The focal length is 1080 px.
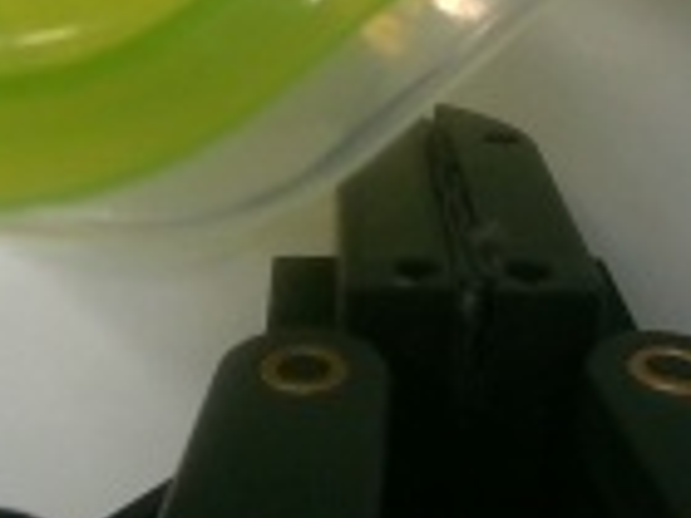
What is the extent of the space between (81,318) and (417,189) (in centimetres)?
4.6

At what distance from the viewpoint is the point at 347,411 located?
0.068m

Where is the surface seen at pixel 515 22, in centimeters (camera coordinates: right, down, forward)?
(1.8, -2.6, 11.4)

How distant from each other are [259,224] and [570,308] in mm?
34

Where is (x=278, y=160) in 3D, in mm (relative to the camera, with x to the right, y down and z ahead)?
(-6, -10, 103)

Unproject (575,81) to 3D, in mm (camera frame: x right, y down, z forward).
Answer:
(26, -20, 122)

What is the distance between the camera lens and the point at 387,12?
0.358 feet

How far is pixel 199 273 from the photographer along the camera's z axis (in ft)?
0.348

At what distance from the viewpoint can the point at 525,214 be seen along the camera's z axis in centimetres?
8.3

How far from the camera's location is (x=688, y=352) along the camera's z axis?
0.075 m

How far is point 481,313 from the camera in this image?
7.6 centimetres

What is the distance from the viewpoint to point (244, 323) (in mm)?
110

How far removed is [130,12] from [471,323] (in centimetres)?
5.5

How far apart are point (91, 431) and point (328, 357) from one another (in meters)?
0.047

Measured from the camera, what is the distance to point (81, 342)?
115 millimetres

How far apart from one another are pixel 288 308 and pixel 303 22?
3.7 centimetres

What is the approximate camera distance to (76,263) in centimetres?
11.6

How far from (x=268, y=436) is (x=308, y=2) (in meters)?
0.056
